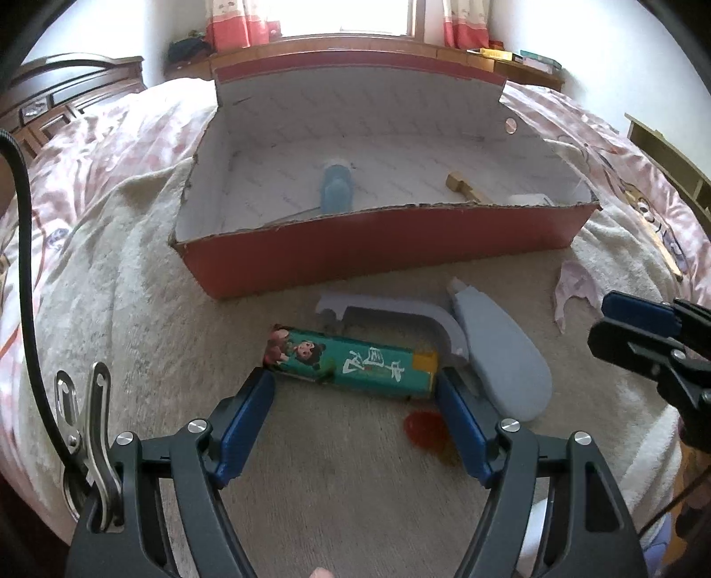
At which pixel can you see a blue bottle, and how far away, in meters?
(337, 189), 0.147 meters

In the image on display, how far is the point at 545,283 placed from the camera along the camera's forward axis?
0.156m

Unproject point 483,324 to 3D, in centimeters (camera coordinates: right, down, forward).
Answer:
(6.4, 1.3, 12.6)

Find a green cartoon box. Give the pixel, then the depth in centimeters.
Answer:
(351, 363), 11.4 centimeters

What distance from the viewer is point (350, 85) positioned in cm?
18.4

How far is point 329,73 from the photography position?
0.170 meters

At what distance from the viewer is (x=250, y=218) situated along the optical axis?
16.9cm

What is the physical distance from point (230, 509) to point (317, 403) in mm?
69

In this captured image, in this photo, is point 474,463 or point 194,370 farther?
point 194,370

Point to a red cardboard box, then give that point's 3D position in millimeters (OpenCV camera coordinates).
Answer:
(378, 249), at (11, -24, 130)

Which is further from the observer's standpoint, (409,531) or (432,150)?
(432,150)

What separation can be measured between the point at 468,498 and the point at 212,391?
5.25 inches

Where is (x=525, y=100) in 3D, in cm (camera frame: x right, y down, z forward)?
(38.5, -45.1, 40.5)

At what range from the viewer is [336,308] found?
4.78 inches

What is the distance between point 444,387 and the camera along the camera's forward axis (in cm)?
10.5

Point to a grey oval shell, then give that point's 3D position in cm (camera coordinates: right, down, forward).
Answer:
(502, 356), at (7.2, 2.8, 11.8)

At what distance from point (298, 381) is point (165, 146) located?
1.163 feet

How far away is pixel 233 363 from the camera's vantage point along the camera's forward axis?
0.124m

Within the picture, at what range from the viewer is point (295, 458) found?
104 millimetres

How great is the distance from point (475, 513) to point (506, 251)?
6.14 inches

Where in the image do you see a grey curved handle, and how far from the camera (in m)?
[400, 304], 0.125 m

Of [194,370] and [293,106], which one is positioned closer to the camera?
[194,370]
